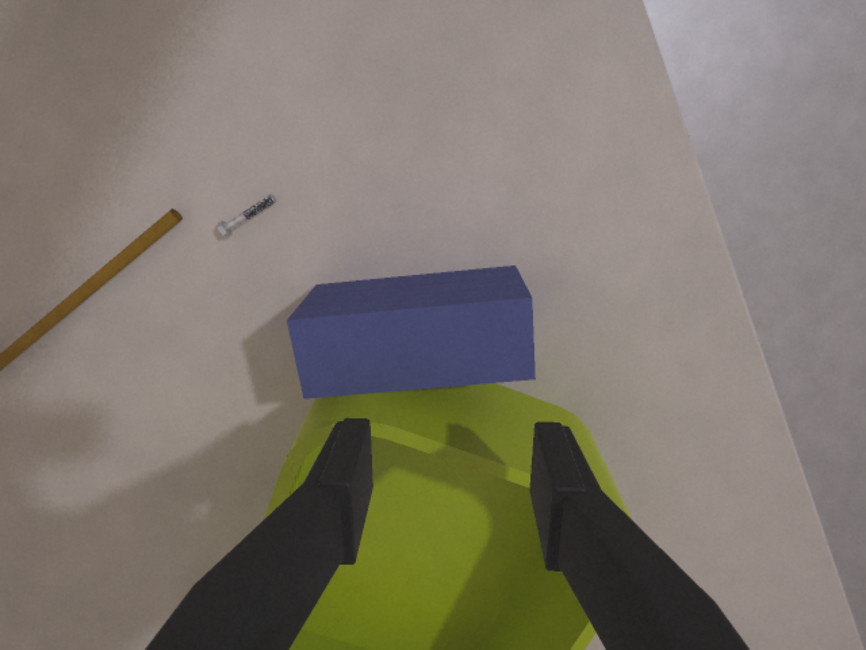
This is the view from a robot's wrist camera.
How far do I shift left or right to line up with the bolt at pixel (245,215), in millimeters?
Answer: left: 89 mm
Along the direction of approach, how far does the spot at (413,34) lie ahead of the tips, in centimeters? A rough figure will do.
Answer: about 8 cm
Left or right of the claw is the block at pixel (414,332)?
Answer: left
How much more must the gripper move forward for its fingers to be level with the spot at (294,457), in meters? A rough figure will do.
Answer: about 0.02 m
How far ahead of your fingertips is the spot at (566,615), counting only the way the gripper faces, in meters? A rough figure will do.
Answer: about 0.04 m
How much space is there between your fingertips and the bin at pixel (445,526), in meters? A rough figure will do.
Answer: about 0.13 m
